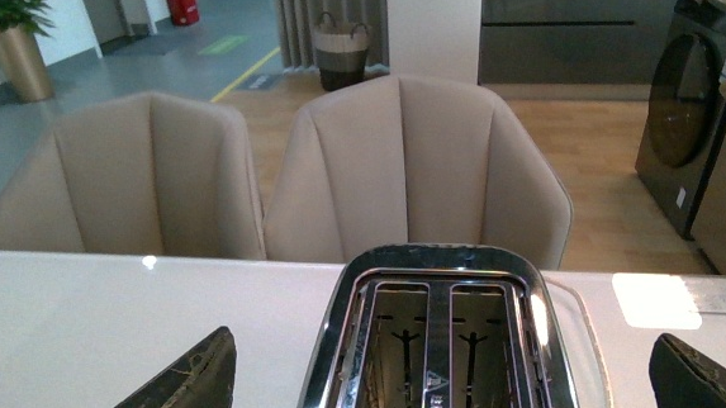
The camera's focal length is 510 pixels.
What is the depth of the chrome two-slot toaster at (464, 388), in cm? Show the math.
Actual size ≈ 15.2 cm
Edge pixels: (304, 388), (574, 388)
Apparent size = 574 - 304 = 270 px
Distance = focal length * actual size / apparent size = 510 * 15.2 / 270 = 28.7 cm
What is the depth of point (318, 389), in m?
0.287
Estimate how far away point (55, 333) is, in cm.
60.6
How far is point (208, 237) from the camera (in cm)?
83.0
